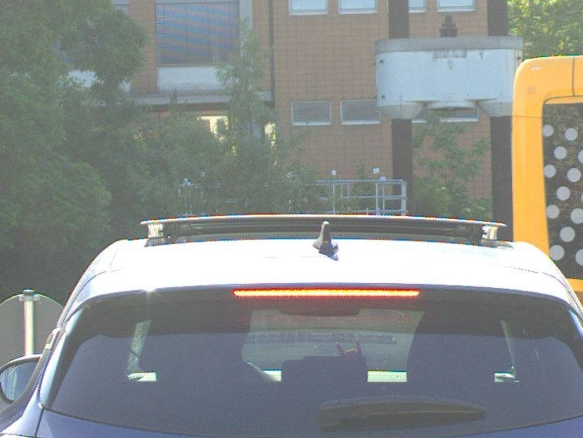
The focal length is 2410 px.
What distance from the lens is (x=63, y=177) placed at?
53632 millimetres

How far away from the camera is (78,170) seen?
178ft

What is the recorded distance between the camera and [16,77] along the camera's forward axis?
2101 inches

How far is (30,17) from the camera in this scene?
54174 mm

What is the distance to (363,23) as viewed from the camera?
261ft

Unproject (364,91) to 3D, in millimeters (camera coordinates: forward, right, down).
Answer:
(79628, 2405, -4184)

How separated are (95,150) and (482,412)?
186ft

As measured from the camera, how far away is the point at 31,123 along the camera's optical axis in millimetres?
52634

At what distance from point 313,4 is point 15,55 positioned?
89.1ft

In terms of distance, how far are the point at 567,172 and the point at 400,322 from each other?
55.6 feet

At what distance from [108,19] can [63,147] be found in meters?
5.70

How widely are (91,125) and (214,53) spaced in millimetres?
17041

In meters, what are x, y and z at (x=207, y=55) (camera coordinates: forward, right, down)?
(80.01, -2.78, -5.35)

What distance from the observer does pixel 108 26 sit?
59525mm

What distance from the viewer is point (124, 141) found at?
6244 centimetres

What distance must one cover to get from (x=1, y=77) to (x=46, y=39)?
4.47ft

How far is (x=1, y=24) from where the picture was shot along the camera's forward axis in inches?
2122

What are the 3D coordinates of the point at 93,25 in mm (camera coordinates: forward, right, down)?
(55154, -4485, -4351)
